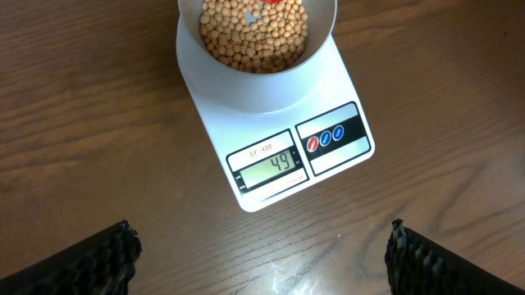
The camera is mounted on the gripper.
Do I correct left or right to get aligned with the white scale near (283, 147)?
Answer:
right
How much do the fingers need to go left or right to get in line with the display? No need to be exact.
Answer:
14 mm right
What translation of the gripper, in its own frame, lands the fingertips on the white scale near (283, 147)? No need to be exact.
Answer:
19 mm right, 42 mm down, 162 mm forward
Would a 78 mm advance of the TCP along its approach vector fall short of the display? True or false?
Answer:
true
